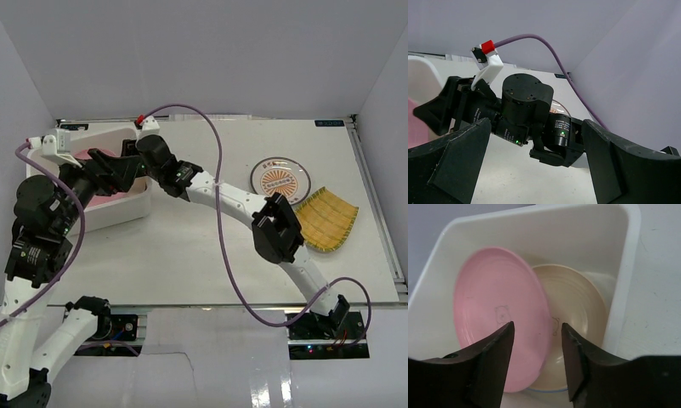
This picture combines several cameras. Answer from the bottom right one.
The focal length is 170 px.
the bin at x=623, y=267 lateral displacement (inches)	right by 3.0
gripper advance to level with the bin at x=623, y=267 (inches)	1.6
